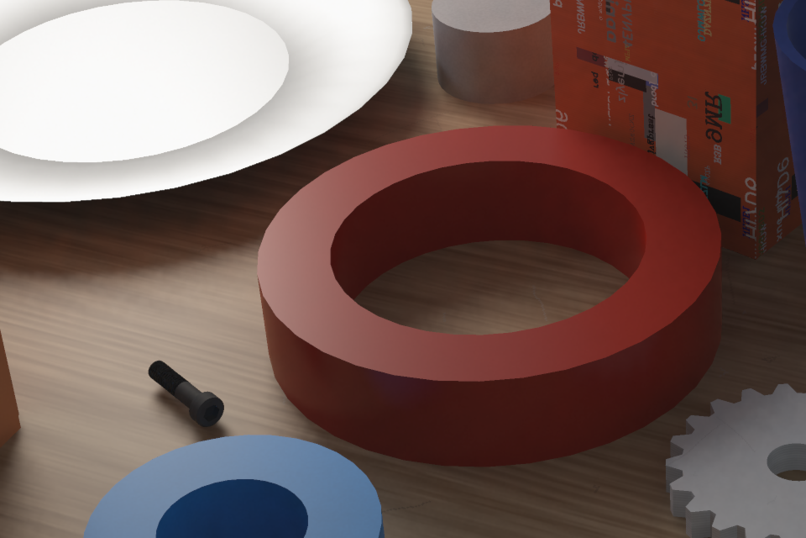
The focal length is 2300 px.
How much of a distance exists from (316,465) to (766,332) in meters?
0.12

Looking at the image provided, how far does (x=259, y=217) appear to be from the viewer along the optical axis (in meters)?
0.62

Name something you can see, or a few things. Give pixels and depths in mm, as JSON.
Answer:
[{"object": "cylinder", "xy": [493, 49], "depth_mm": 646}]

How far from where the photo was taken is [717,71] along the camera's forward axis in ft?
1.82

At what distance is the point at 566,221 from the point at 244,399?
9.8 centimetres

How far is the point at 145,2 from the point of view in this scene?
2.363ft

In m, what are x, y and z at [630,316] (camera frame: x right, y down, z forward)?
(0.051, 0.011, 0.521)

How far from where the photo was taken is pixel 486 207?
591 mm

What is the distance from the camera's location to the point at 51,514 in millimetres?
518

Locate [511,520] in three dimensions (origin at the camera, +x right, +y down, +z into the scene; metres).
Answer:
(0.024, 0.055, 0.503)

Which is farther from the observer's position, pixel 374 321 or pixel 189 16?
pixel 189 16

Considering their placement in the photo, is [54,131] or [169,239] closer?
[169,239]

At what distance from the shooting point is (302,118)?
0.63 meters

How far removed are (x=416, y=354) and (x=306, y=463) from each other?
3.9cm

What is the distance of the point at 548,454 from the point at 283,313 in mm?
70

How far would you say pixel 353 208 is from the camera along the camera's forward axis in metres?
0.57

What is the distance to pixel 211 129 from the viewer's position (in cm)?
65.0

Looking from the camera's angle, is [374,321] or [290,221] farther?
[290,221]
